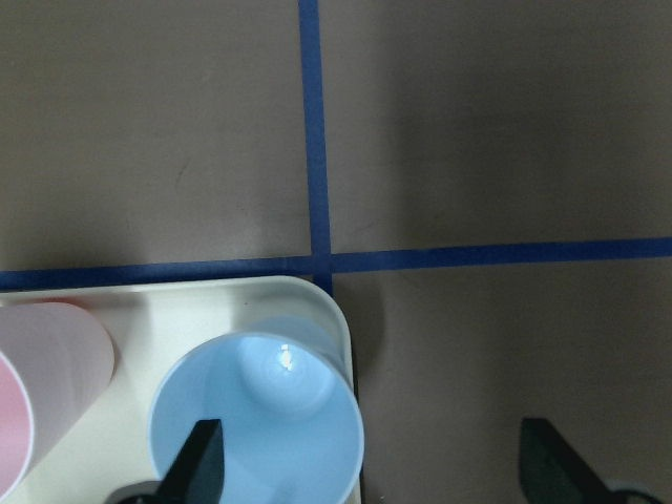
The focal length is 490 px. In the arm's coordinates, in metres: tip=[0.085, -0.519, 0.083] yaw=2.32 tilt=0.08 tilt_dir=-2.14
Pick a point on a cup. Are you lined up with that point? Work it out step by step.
Cup: at (57, 354)
Where the gripper would land: (367, 358)
Offset right in the image ~ -0.129 m
Offset up in the image ~ 0.017 m
Image right, in the arm's axes = (cos(yaw), sin(yaw)) = (cos(2.32), sin(2.32)) = (-0.681, 0.732)
Image up, in the arm's axes = (-sin(yaw), cos(yaw)) = (-0.732, -0.681)
Move = offset right * image right + offset up * image up = -0.129 * (-0.681, 0.732) + 0.017 * (-0.732, -0.681) = (0.075, -0.106) m
Goal = tip + move = (0.085, -0.519) + (0.075, -0.106) = (0.160, -0.625) m
Distance to move = sqrt(0.075**2 + (-0.106)**2) = 0.130 m
Lined up (within 0.02 m)? 0.130 >= 0.02, so no
